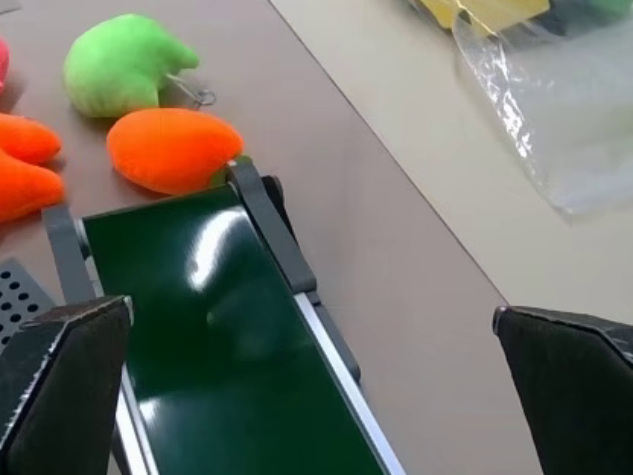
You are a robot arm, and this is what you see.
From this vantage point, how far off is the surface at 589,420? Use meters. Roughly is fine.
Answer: Roughly 0.08 meters.
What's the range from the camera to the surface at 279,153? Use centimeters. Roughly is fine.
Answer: Roughly 42 centimeters.
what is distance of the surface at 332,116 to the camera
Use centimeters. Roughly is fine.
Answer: Roughly 46 centimeters.
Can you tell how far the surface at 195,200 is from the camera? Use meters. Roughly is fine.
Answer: Roughly 0.30 meters.
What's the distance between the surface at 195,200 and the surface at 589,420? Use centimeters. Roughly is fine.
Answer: Roughly 25 centimeters.
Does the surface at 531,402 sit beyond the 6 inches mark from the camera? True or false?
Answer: False.
